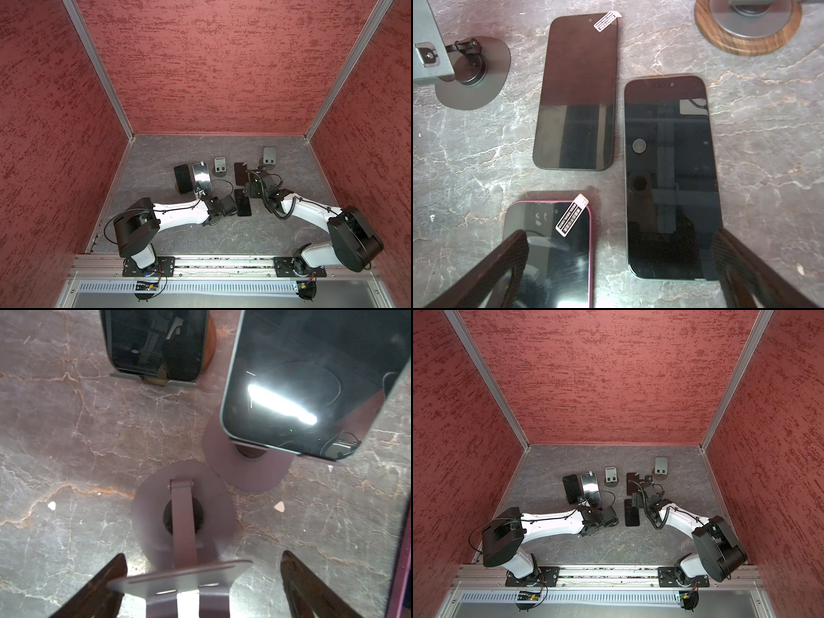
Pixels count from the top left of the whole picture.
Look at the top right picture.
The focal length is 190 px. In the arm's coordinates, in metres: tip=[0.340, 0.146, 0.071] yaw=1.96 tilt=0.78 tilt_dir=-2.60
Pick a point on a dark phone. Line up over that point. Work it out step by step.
Dark phone: pixel (670, 179)
Going straight down, the gripper lands at: (626, 226)
Error right in the image ≈ 0.035 m
Error up in the image ≈ 0.031 m
Image right, in the arm's axes = (cos(yaw), sin(yaw)) = (cos(1.96), sin(1.96)) = (-0.379, 0.925)
Image up, in the arm's axes = (-sin(yaw), cos(yaw)) = (-0.925, -0.379)
Move = error right × image right + error up × image up = 0.035 × (-0.379, 0.925) + 0.031 × (-0.925, -0.379) = (-0.042, 0.021) m
Target = tip + move = (0.340, 0.146) + (-0.042, 0.021) = (0.298, 0.167) m
Distance to move = √((-0.042)² + 0.021²) = 0.047 m
Already lined up (within 0.02 m)? 0.047 ≥ 0.02, so no
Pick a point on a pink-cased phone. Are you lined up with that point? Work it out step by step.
Pink-cased phone: pixel (554, 247)
Going straight down, the gripper lands at: (626, 226)
Error right in the image ≈ -0.053 m
Error up in the image ≈ -0.014 m
Image right, in the arm's axes = (cos(yaw), sin(yaw)) = (cos(1.96), sin(1.96)) = (-0.379, 0.925)
Image up, in the arm's axes = (-sin(yaw), cos(yaw)) = (-0.925, -0.379)
Move = error right × image right + error up × image up = -0.053 × (-0.379, 0.925) + (-0.014) × (-0.925, -0.379) = (0.033, -0.044) m
Target = tip + move = (0.340, 0.146) + (0.033, -0.044) = (0.373, 0.102) m
Distance to move = √(0.033² + (-0.044)²) = 0.055 m
Lined up (within 0.02 m)? 0.055 ≥ 0.02, so no
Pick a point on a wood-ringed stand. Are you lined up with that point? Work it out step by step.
Wood-ringed stand: pixel (750, 33)
Going straight down, the gripper lands at: (626, 226)
Error right in the image ≈ 0.115 m
Error up in the image ≈ 0.148 m
Image right, in the arm's axes = (cos(yaw), sin(yaw)) = (cos(1.96), sin(1.96)) = (-0.379, 0.925)
Image up, in the arm's axes = (-sin(yaw), cos(yaw)) = (-0.925, -0.379)
Move = error right × image right + error up × image up = 0.115 × (-0.379, 0.925) + 0.148 × (-0.925, -0.379) = (-0.180, 0.050) m
Target = tip + move = (0.340, 0.146) + (-0.180, 0.050) = (0.160, 0.196) m
Distance to move = √((-0.180)² + 0.050²) = 0.187 m
Lined up (within 0.02 m)? 0.187 ≥ 0.02, so no
